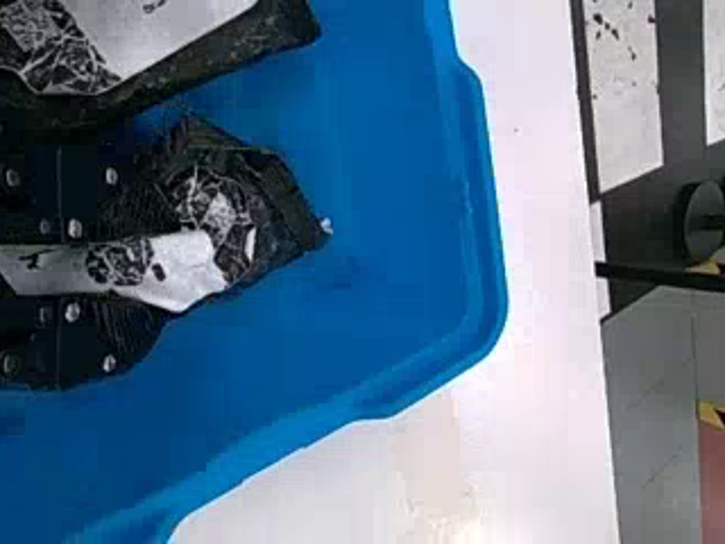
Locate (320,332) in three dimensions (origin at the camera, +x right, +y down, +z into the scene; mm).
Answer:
(-20, 28, 227)

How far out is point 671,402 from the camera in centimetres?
216.3

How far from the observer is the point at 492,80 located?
0.301 m

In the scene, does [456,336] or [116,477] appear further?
[456,336]

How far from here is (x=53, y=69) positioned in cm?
14.6

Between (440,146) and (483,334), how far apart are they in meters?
0.082

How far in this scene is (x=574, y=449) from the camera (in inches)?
15.73

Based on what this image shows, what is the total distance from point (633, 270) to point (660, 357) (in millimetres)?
789

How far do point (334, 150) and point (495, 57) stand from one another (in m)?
0.130

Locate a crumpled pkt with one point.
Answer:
[223, 214]

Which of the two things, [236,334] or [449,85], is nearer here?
[449,85]

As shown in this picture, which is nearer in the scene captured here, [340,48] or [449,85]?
[449,85]

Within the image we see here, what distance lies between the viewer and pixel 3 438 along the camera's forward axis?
0.168 m

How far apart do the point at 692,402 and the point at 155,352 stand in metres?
2.619

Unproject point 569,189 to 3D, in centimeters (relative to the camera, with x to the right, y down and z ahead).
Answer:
(14.5, -5.8, 35.6)

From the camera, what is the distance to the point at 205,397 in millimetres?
192

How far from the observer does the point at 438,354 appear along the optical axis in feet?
0.691

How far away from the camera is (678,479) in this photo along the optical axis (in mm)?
2313
